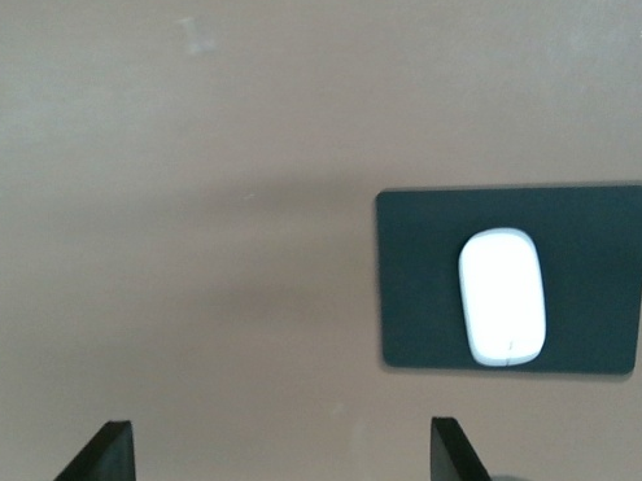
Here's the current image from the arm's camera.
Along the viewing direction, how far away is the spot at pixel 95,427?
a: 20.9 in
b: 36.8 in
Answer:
a
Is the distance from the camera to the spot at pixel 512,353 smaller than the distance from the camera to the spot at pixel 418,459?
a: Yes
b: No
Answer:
a
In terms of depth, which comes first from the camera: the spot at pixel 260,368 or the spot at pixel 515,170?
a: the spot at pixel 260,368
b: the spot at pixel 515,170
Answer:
b
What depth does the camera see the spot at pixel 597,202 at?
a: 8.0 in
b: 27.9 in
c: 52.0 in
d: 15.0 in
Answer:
d
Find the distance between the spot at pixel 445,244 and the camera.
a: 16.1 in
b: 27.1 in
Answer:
a
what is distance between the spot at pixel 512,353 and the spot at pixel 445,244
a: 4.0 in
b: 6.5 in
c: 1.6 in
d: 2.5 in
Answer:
a
